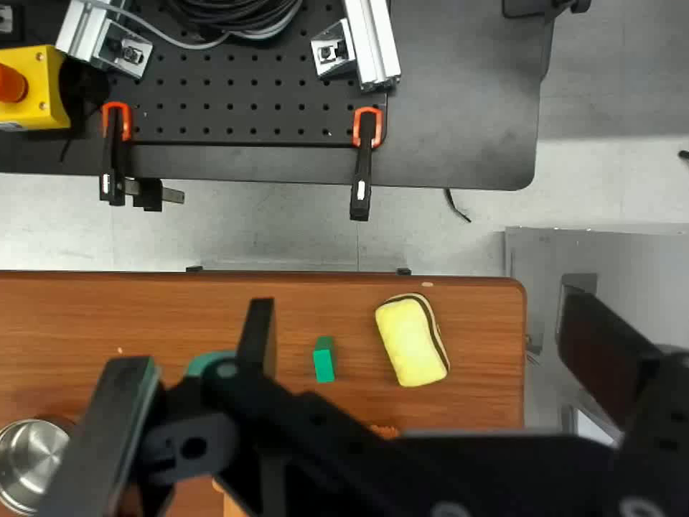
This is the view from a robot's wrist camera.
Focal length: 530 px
Operator: The spot at <486, 160> is how far from the pot at <20, 457>?
(1) 56.8cm (2) 5.5cm (3) 11.9cm (4) 26.0cm
Robot: (1)
Operator: Quick one: depth of the pot at <20, 457>?
(1) 31.2cm (2) 53.2cm (3) 10.7cm (4) 18.3cm
Robot: (2)
Operator: Which has the larger distance to the camera, the spot at <291, 201> or the spot at <50, 40>?
(1) the spot at <50, 40> (2) the spot at <291, 201>
Robot: (2)
Operator: I'd like to know which is nearer the camera: the spot at <372, 216> or the spot at <469, 294>.
(1) the spot at <469, 294> (2) the spot at <372, 216>
Robot: (1)
Operator: What's the depth to the spot at <649, 88>?
(1) 193.3cm (2) 118.8cm
Robot: (2)
Operator: distance from camera to the spot at <486, 160>?
(1) 229.7cm (2) 112.1cm (3) 54.7cm (4) 26.7cm
Robot: (3)
